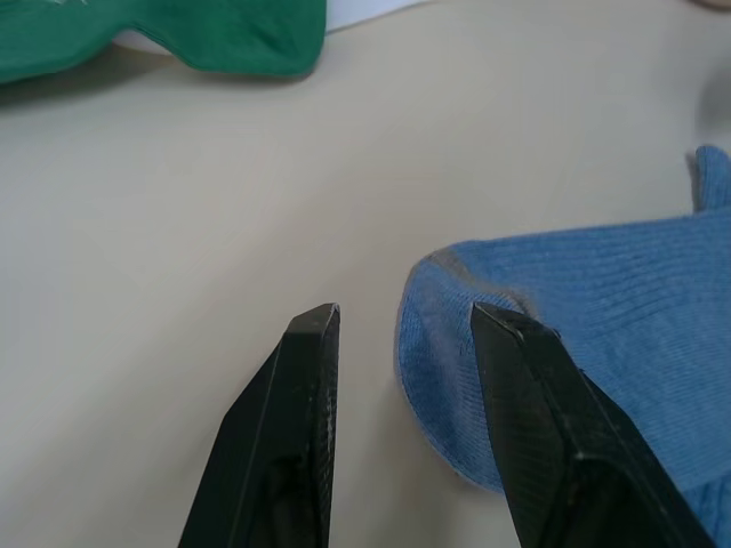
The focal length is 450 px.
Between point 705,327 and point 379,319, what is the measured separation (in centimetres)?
10.2

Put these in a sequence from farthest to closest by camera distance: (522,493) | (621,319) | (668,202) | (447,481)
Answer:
(668,202), (621,319), (447,481), (522,493)

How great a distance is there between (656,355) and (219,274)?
0.13 metres

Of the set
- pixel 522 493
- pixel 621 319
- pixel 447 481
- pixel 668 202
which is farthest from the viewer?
pixel 668 202

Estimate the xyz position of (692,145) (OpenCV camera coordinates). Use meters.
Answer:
(0.145, -0.054, 0.198)

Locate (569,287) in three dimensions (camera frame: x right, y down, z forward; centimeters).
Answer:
(6.3, 0.6, 14.0)

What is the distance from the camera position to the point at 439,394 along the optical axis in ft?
0.38

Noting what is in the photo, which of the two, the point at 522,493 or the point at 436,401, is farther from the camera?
the point at 436,401

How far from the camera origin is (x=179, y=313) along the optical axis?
4.92 inches

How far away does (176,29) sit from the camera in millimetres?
161

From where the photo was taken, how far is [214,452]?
0.200ft

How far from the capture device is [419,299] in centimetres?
13.2

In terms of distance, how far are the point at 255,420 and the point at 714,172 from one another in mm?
202

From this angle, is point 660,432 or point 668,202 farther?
point 668,202

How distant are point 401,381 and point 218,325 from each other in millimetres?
52

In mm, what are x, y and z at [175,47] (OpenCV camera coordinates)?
(-66, -77, 158)

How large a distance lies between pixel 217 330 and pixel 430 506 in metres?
0.07

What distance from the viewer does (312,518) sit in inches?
2.46

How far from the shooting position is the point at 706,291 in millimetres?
148

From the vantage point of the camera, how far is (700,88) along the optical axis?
0.738 feet

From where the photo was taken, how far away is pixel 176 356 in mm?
119

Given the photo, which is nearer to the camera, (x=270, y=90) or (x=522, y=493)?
(x=522, y=493)
